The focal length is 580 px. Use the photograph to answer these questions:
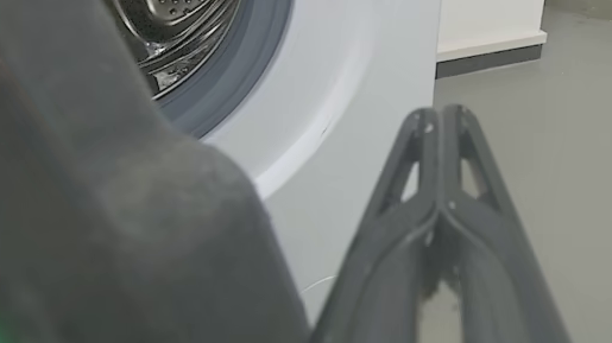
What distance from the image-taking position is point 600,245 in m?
0.863

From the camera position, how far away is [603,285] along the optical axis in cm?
80.3

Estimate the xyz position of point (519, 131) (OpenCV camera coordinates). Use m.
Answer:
(0.420, -0.075, 1.124)

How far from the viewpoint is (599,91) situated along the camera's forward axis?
4.059 feet

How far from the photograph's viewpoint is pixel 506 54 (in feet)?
4.386

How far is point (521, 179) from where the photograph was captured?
1000 mm

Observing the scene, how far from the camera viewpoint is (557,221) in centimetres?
91.5

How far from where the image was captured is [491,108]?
3.908 feet

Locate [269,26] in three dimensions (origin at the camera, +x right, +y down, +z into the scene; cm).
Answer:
(-3.1, -12.0, 49.4)

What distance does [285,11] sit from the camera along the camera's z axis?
0.488 metres

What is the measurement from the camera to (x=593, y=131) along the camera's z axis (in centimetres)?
111.0
